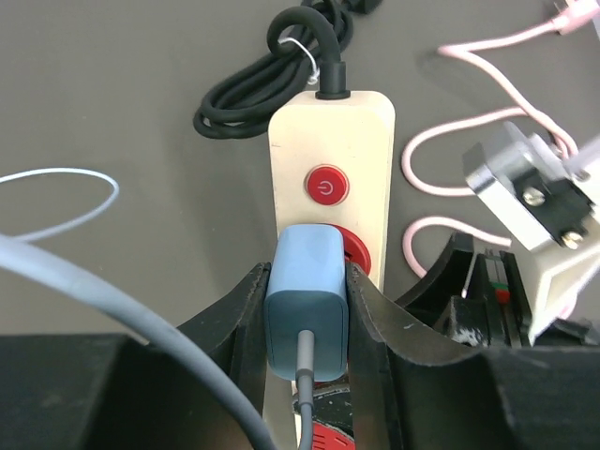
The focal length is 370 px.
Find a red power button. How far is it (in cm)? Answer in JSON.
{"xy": [328, 185], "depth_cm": 14.6}
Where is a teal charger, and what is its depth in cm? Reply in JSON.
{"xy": [305, 299], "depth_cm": 11.7}
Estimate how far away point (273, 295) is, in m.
0.118
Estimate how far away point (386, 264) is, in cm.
31.5
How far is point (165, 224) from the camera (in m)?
0.280
